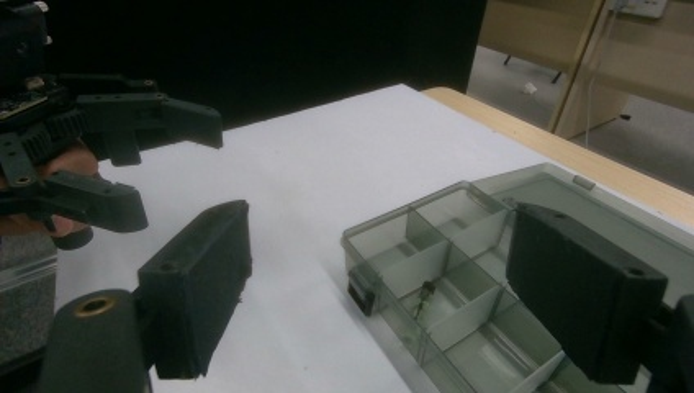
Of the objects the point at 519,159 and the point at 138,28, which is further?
the point at 138,28

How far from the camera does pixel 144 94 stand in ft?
0.733

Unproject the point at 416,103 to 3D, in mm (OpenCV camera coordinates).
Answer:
(108, -142, 541)

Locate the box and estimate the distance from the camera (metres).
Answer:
[459, 262], 0.257 metres

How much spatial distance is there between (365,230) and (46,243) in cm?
153.2

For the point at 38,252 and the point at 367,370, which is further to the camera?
the point at 38,252

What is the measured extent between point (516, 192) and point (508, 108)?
6.339 feet

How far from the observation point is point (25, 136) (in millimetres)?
181

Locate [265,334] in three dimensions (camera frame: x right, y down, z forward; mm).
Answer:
(-56, 96, 248)

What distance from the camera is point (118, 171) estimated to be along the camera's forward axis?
0.414 meters

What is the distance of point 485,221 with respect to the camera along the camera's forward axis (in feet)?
0.900

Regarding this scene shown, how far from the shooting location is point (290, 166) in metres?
0.417

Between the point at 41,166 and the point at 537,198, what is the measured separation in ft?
1.282

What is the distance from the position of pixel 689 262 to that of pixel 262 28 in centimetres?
76.8

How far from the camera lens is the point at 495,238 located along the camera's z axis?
0.297 metres

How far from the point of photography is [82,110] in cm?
20.7

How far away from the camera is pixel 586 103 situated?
157.1 cm

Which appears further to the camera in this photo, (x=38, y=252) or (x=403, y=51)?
(x=38, y=252)
